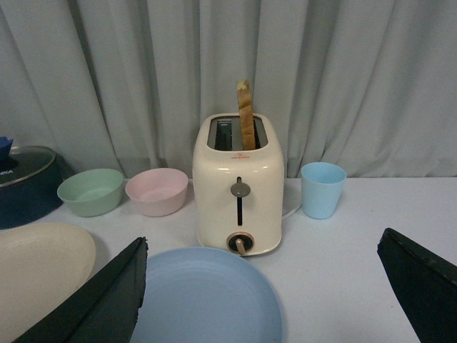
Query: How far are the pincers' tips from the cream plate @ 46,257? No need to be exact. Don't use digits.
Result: Four hundred forty-nine millimetres.
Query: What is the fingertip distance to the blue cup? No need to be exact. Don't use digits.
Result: Four hundred seven millimetres.
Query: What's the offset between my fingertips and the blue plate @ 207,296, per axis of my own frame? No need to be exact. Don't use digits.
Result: Thirty-six millimetres to the left, then two hundred fifty-two millimetres down, then one hundred sixty-five millimetres forward.
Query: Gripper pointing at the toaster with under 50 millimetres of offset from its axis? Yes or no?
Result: No.
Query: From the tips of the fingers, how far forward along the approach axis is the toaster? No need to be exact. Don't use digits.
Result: Two hundred twenty-three millimetres.
